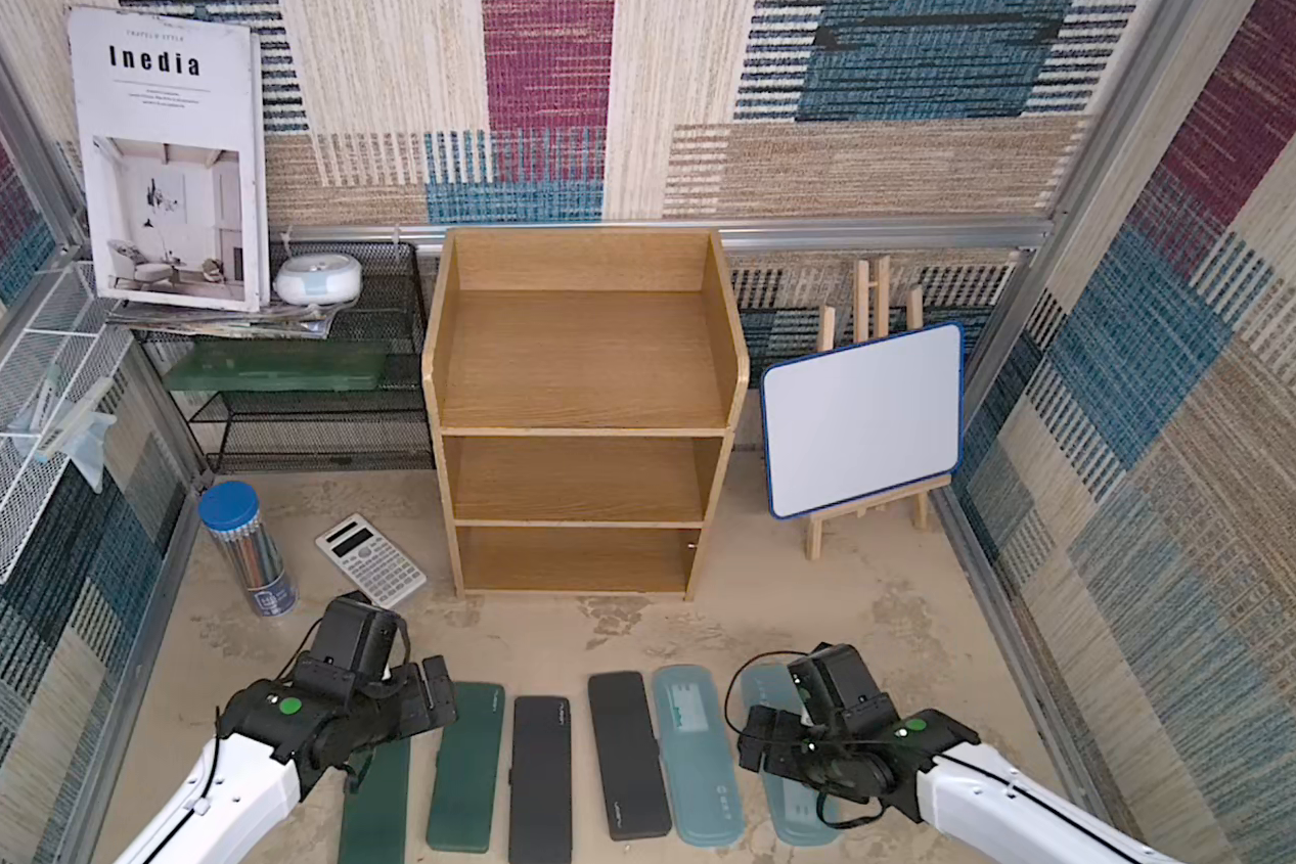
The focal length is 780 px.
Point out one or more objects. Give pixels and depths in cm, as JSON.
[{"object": "black wire rack", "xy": [240, 432], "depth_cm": 120.9}, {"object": "green tray on rack", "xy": [207, 364], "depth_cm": 100.9}, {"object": "small whiteboard on easel", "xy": [844, 425], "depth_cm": 100.5}, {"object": "white calculator", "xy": [353, 543], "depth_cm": 112.2}, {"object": "blue-lidded pencil tube", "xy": [231, 508], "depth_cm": 90.8}, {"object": "white round device", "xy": [307, 278], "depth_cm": 89.1}]
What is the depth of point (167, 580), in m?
1.16
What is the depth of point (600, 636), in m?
1.03
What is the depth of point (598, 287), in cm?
97.5
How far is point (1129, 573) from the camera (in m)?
0.88
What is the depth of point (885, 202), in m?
0.95
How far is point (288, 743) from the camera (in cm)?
53.9
